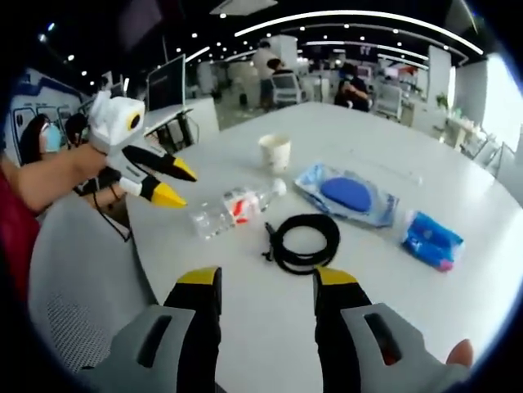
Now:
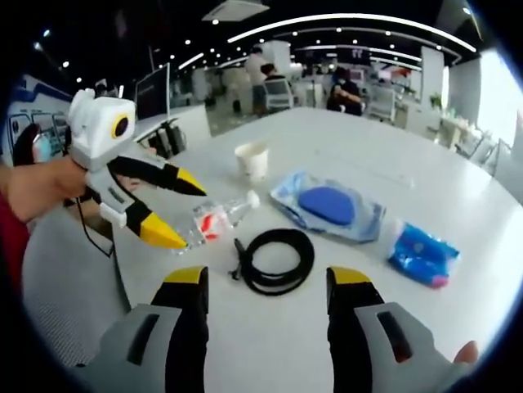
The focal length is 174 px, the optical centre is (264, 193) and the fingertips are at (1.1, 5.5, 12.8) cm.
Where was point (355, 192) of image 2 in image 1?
[371, 184]
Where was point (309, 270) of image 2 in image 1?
[334, 252]
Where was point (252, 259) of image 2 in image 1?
[282, 240]
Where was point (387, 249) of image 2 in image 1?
[401, 234]
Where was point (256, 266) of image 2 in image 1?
[286, 247]
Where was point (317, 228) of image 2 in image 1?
[339, 214]
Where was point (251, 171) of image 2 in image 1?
[274, 161]
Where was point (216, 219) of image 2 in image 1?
[247, 204]
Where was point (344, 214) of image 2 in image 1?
[362, 202]
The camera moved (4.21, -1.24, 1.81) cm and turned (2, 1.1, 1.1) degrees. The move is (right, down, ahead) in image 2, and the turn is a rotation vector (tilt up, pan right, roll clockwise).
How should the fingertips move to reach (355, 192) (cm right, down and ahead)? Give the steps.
In image 1: (371, 184)
Lens distortion: too large to triangulate
Depth ≈ 31.0 cm
Right of the camera ≈ 17.8 cm
Down from the camera ≈ -0.1 cm
From the fingertips = (right, down, depth) − fingertips = (17.8, -0.1, 31.0) − (1.1, 5.5, 12.8) = (16.7, -5.6, 18.2) cm
Between the fingers? no
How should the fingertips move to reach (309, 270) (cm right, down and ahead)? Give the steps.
In image 1: (334, 252)
Lens distortion: too large to triangulate
Depth ≈ 21.2 cm
Right of the camera ≈ 5.9 cm
Down from the camera ≈ 10.3 cm
From the fingertips = (right, down, depth) − fingertips = (5.9, 10.3, 21.2) − (1.1, 5.5, 12.8) = (4.8, 4.8, 8.4) cm
Between the fingers? no
